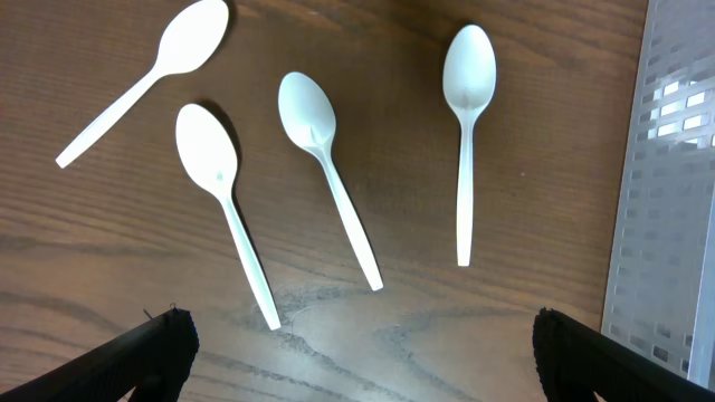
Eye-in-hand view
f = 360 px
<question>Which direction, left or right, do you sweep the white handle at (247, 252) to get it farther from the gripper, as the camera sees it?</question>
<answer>left</answer>
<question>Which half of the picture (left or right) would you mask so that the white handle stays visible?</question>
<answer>right</answer>
